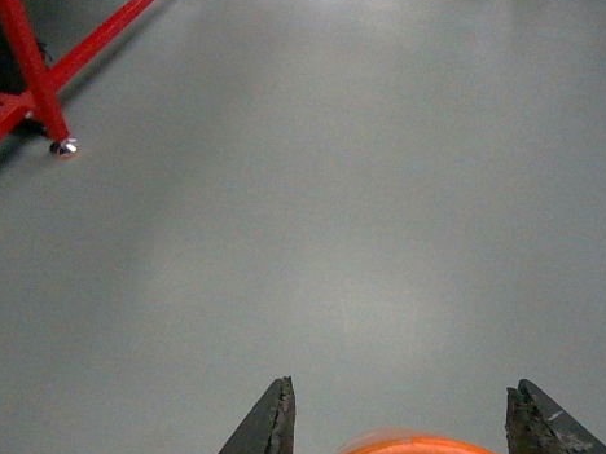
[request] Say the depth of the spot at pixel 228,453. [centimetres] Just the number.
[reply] 6.5
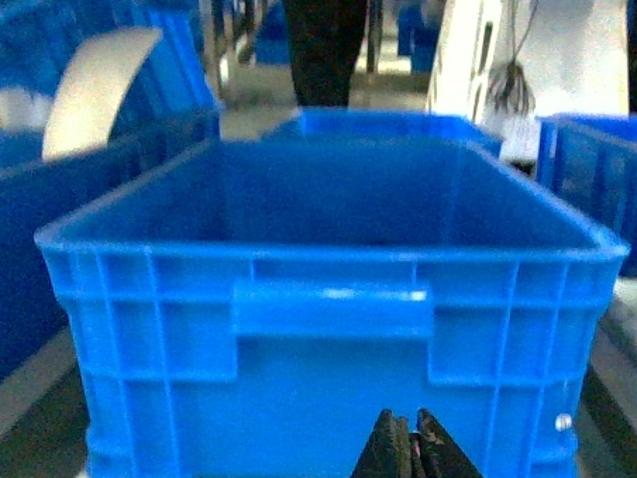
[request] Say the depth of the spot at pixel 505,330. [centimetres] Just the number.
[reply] 29.9
